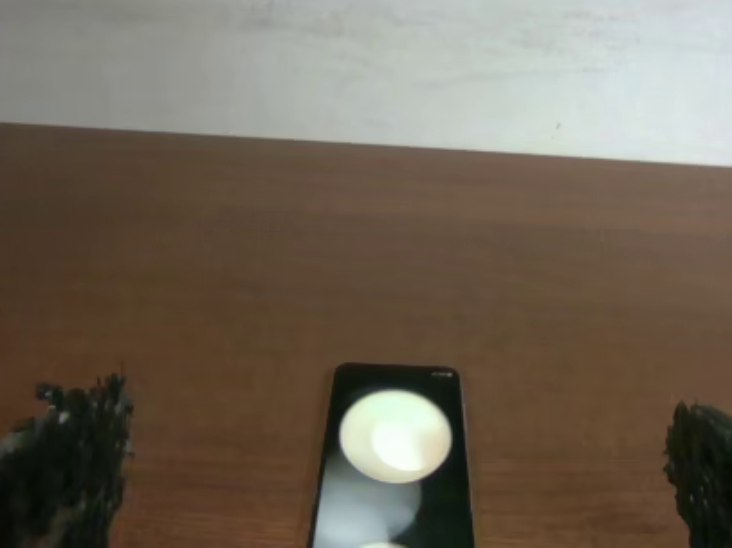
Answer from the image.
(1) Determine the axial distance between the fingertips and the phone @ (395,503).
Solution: About 11.5 centimeters.
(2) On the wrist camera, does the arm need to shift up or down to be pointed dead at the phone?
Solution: Down.
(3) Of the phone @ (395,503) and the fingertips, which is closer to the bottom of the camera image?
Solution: The phone @ (395,503).
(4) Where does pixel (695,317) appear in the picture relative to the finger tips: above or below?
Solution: Above.
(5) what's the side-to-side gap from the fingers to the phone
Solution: Left: 0.6 centimeters.
